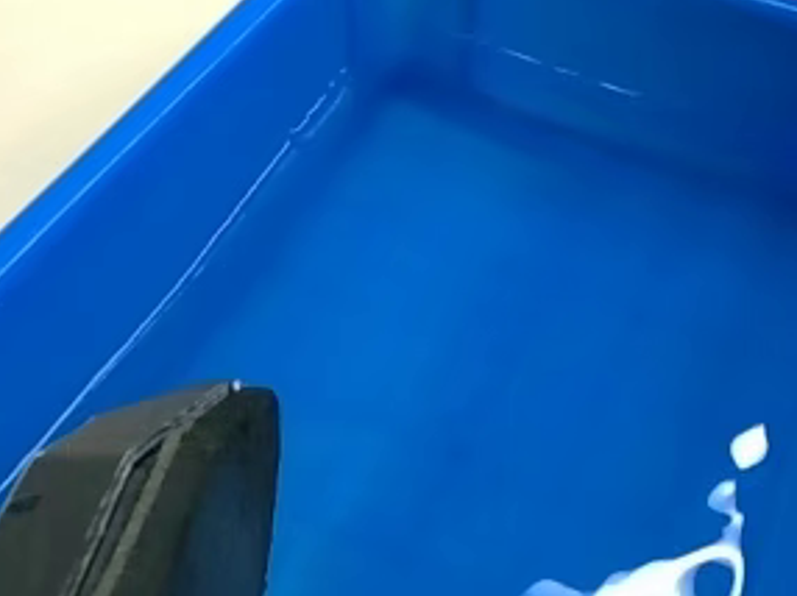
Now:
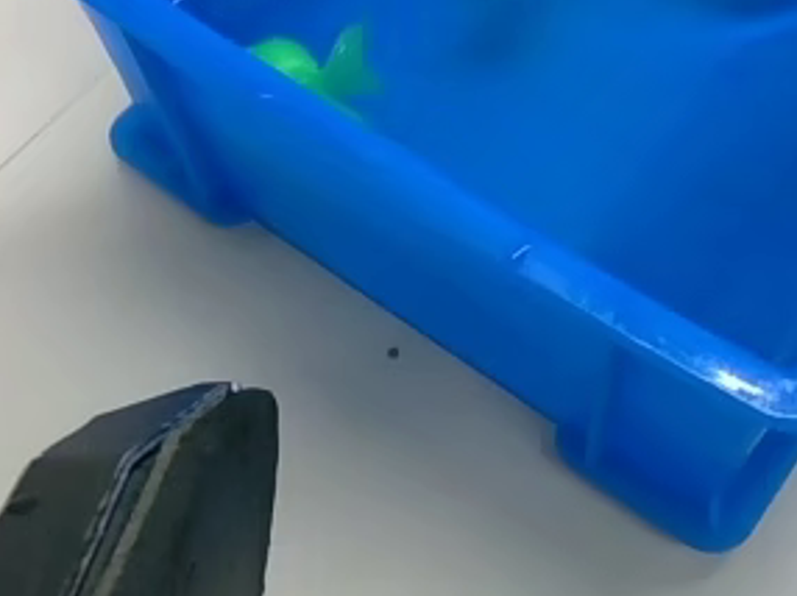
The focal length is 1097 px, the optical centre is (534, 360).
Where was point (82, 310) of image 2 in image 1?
out of view
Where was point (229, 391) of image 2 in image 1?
on the gripper
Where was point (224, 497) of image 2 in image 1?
on the gripper
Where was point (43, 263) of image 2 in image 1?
out of view
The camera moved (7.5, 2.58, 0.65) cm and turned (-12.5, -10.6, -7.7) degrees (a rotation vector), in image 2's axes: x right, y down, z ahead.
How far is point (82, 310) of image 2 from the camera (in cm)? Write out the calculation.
Same point in image 1: out of view, so can't triangulate
Depth by eye ≈ 25.0 cm
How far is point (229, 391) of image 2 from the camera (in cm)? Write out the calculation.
Same point in image 1: it moves with the camera, so can't triangulate
Depth by eye ≈ 8.4 cm
